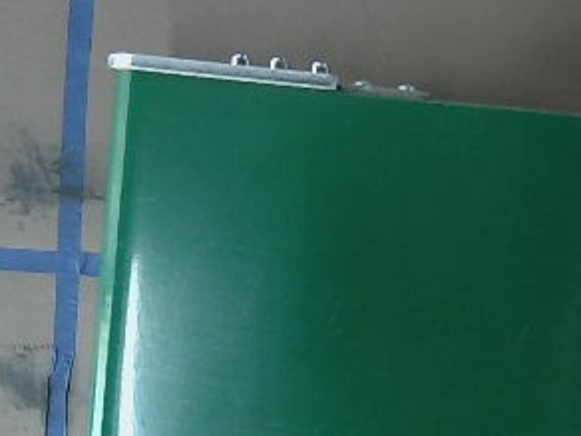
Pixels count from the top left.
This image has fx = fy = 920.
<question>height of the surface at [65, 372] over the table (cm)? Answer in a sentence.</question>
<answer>It's 0.0 cm up.</answer>
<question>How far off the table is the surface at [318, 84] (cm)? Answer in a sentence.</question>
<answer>It's 6.9 cm up.</answer>
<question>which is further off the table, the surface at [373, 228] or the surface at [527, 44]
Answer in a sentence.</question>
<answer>The surface at [373, 228] is higher.</answer>
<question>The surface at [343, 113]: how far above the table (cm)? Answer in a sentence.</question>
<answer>It's 7.0 cm up.</answer>
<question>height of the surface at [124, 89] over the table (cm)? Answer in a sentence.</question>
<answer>Its height is 7.0 cm.</answer>
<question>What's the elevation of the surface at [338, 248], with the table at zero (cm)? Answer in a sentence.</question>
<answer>It's 6.9 cm up.</answer>
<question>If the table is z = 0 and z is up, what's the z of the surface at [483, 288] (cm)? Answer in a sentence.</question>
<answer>Its height is 6.9 cm.</answer>
